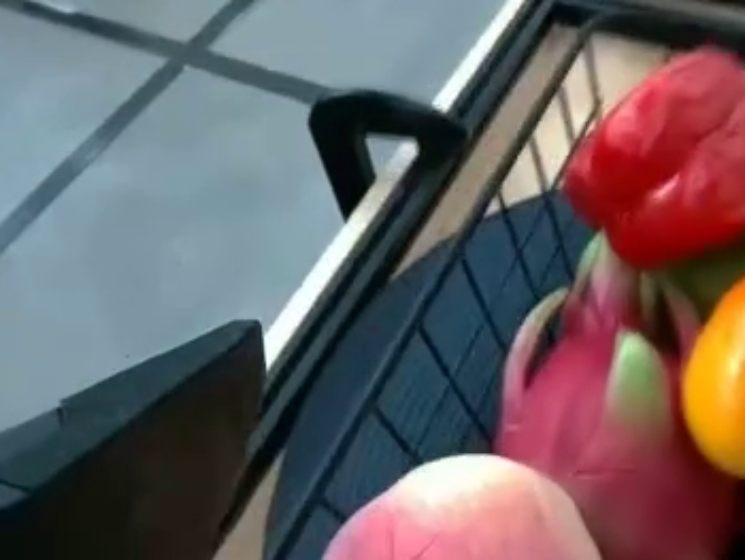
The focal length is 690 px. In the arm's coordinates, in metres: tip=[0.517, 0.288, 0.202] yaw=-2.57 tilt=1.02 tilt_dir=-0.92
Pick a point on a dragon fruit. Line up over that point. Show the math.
Dragon fruit: pixel (605, 407)
Spot straight below the gripper: (553, 506)
Gap right in the image ≈ 0.017 m
Gap up in the image ≈ 0.036 m
Image right, in the arm's axes = (cos(yaw), sin(yaw)) = (cos(-2.57), sin(-2.57)) = (-0.841, -0.541)
Image up, in the arm's axes = (-sin(yaw), cos(yaw)) = (0.541, -0.841)
Move = gap right × image right + gap up × image up = 0.017 × (-0.841, -0.541) + 0.036 × (0.541, -0.841) = (0.005, -0.039) m
Target = tip + move = (0.517, 0.288) + (0.005, -0.039) = (0.522, 0.249) m
Length of the move = √(0.005² + (-0.039)²) = 0.039 m
Lined up before moving (within 0.02 m)? 0.039 ≥ 0.02, so no
